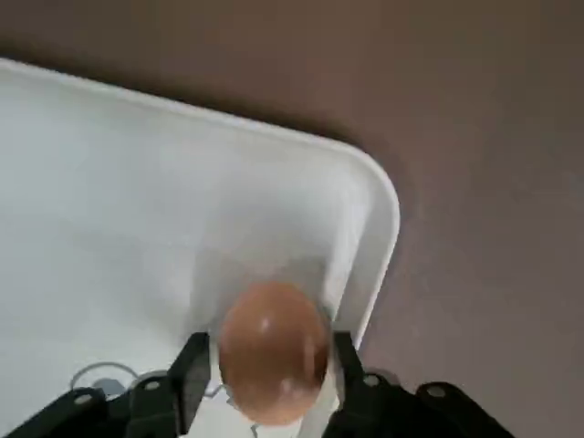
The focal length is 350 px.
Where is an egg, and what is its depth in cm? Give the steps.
Position in the image: (275, 339)
Edges: (218, 346), (327, 361)
Size in the image = sqrt((327 - 218)^2 + (361 - 346)^2) = 110 px
Actual size: about 4.5 cm
Distance from the camera = focal length * actual size / size in the image = 350 * 4.5 / 110 = 14.3 cm
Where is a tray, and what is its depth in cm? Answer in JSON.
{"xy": [147, 205], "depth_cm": 14.0}
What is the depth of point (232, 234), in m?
0.147
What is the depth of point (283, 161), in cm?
14.1
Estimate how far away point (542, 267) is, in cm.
17.3
